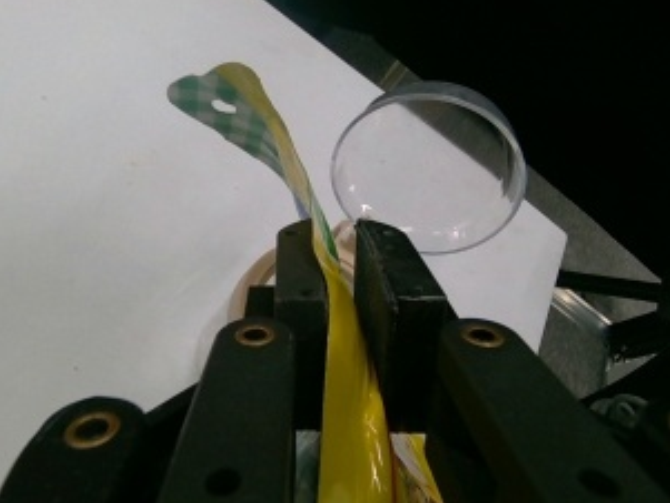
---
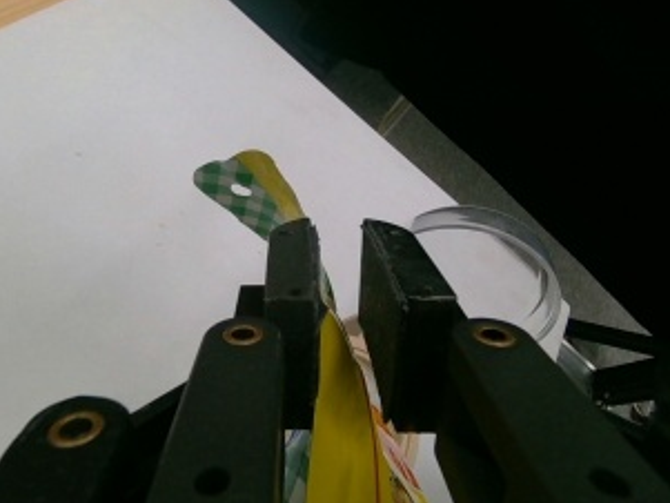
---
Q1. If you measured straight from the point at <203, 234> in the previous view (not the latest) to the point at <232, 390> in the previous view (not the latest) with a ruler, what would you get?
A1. 262 mm

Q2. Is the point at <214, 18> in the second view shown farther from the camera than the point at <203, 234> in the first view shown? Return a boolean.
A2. true

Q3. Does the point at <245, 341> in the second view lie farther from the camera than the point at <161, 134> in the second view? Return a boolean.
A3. false

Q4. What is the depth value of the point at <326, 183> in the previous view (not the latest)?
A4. 375 mm

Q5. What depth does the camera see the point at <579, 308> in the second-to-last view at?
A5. 1536 mm

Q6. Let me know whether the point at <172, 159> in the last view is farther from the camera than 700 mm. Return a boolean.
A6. false

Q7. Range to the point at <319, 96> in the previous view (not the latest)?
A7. 412 mm

